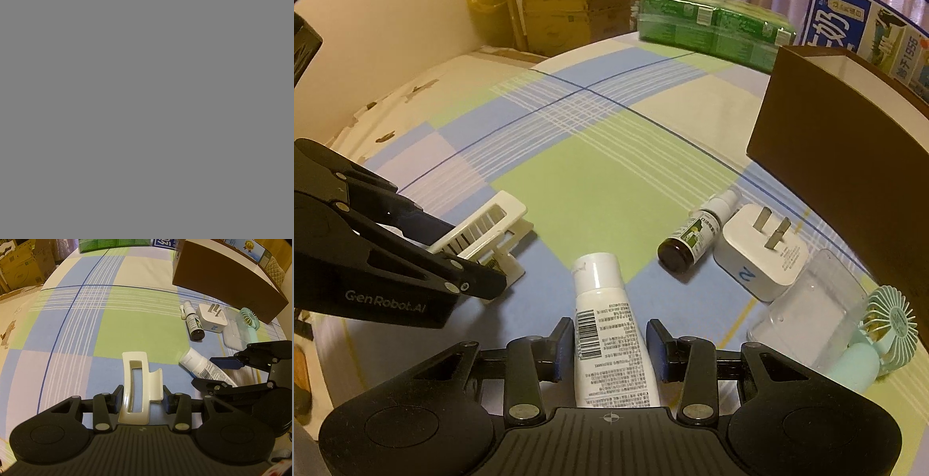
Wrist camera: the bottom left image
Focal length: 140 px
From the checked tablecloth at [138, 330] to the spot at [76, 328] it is 10.5 cm.
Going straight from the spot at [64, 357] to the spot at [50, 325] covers 8.0 cm.
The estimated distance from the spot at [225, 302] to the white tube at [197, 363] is 23.4 cm.
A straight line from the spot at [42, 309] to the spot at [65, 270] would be 16.0 cm long.
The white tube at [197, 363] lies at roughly 17.0 cm from the camera.
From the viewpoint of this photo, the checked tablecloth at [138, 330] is 21.7 cm away.
